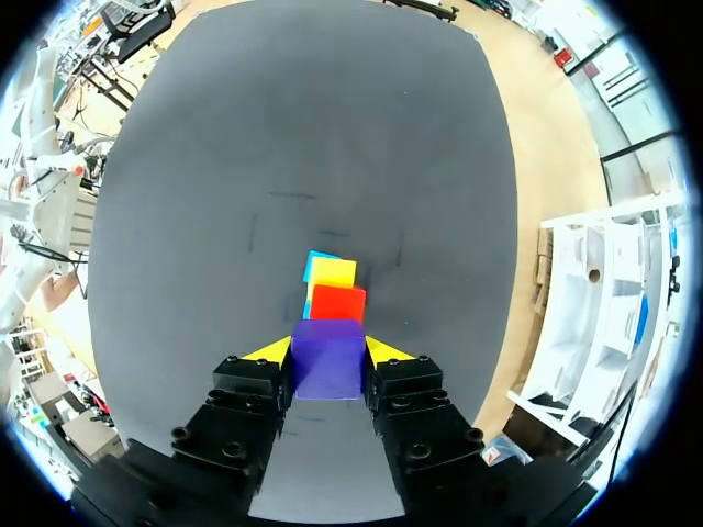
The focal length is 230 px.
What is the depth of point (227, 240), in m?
0.240
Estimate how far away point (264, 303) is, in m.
0.240
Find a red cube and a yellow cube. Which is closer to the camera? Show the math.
Red cube: at (333, 302), depth ≈ 12.7 cm
Yellow cube: at (327, 271), depth ≈ 15.6 cm
Depths: 12.7 < 15.6
Answer: red cube
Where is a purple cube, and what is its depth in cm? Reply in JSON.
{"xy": [327, 348], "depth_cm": 8.4}
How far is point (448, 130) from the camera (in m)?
0.254
